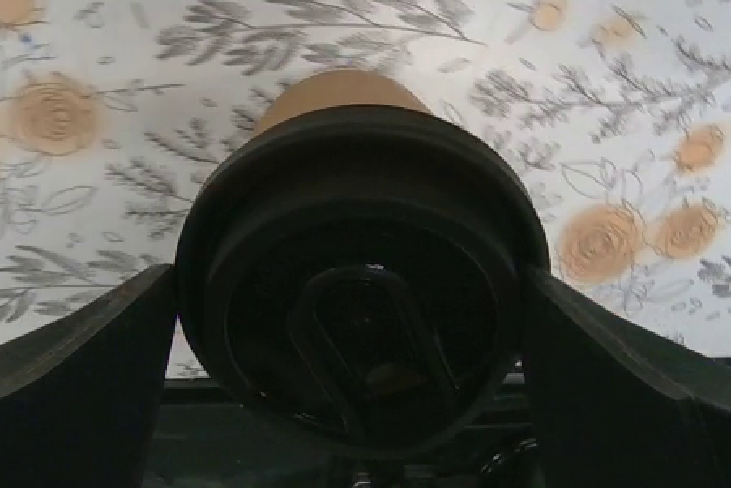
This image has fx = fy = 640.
1. check: width of the black lid near column 354, row 250 < 180mm?
Yes
2. Say the depth of the black lid near column 354, row 250. In mm, please. Roughly is fine. Answer in a sentence.
The depth is 135mm.
